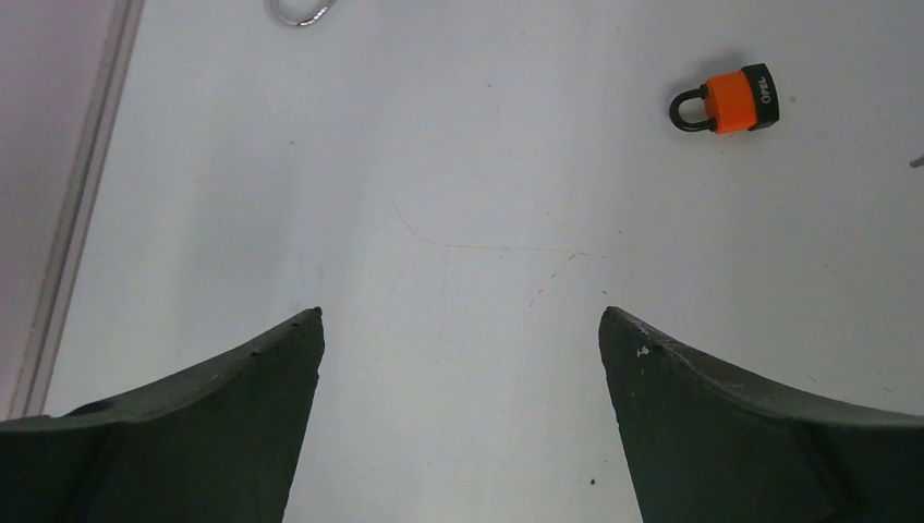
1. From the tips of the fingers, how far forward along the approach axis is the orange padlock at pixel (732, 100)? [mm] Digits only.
226
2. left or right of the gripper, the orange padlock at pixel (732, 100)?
right
